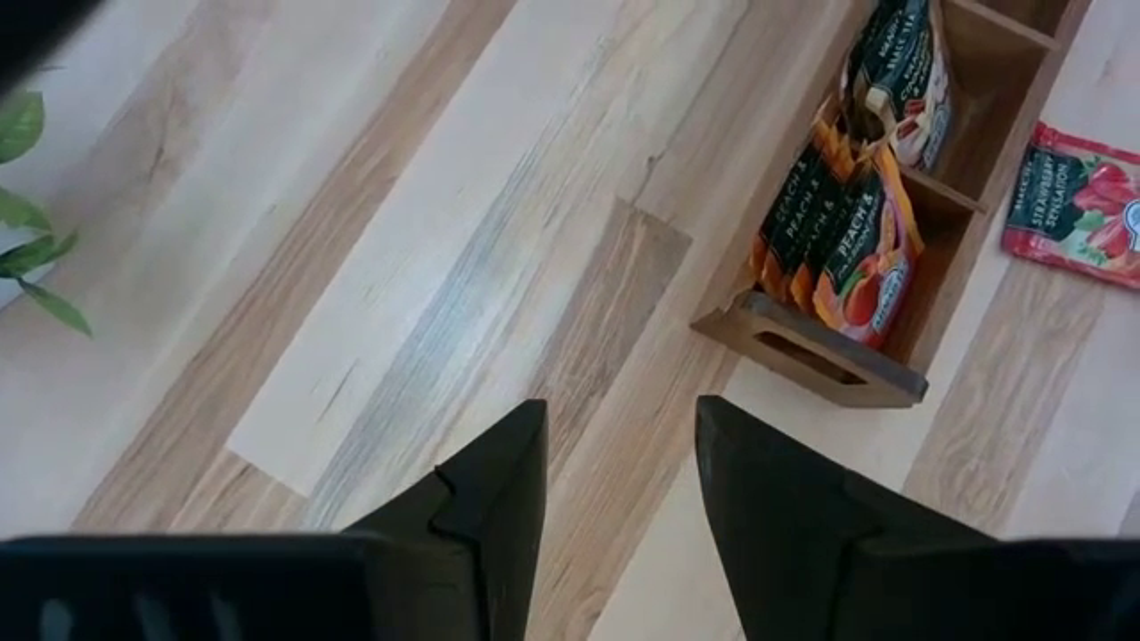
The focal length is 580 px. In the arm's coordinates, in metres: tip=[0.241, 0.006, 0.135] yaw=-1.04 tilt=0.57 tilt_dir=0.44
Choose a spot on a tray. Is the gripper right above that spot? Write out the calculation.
Tray: at (834, 357)
Where the gripper would land: (578, 441)
Error right in the picture ≈ 0.082 m
Error up in the picture ≈ 0.027 m
Picture right, in the arm's axes = (cos(yaw), sin(yaw)) = (cos(-1.04), sin(-1.04)) = (0.506, -0.862)
Picture up, in the arm's axes = (-sin(yaw), cos(yaw)) = (0.862, 0.506)
Move = error right × picture right + error up × picture up = 0.082 × (0.506, -0.862) + 0.027 × (0.862, 0.506) = (0.065, -0.057) m
New position = tip + move = (0.241, 0.006) + (0.065, -0.057) = (0.306, -0.051) m
Distance to move = √(0.065² + (-0.057)²) = 0.086 m
Lined up (within 0.02 m)? 0.086 ≥ 0.02, so no
